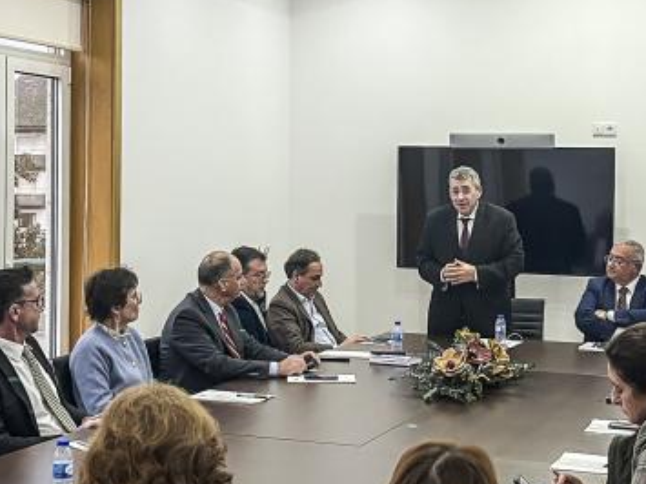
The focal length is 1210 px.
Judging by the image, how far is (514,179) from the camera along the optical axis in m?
8.33

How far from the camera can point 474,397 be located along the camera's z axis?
15.8ft

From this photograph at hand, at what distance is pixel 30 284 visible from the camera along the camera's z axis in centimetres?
439

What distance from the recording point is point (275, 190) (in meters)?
8.97

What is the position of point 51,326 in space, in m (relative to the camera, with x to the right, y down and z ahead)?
(-1.54, 0.48, 6.91)

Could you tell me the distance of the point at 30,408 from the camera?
4.31 meters

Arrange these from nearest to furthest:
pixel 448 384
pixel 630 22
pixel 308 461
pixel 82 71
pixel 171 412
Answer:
pixel 171 412 → pixel 308 461 → pixel 448 384 → pixel 82 71 → pixel 630 22

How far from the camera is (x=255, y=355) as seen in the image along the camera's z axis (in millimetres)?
6063

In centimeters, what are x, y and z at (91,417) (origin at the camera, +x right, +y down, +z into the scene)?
(-89, 68, 470)

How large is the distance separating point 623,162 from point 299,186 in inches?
94.9

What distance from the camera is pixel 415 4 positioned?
877cm

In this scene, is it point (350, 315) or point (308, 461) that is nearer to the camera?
point (308, 461)

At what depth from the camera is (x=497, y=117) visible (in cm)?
862

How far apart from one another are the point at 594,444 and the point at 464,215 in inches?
108

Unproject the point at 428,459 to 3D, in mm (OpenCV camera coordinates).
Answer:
(170, 350, 1954)

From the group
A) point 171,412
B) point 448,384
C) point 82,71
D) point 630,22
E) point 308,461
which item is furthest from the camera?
point 630,22

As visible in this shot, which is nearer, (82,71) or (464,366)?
(464,366)

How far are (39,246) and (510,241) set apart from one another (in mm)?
2600

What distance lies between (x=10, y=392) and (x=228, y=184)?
409cm

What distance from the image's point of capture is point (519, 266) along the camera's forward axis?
655 cm

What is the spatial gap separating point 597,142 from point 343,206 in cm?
193

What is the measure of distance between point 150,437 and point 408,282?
22.3 feet
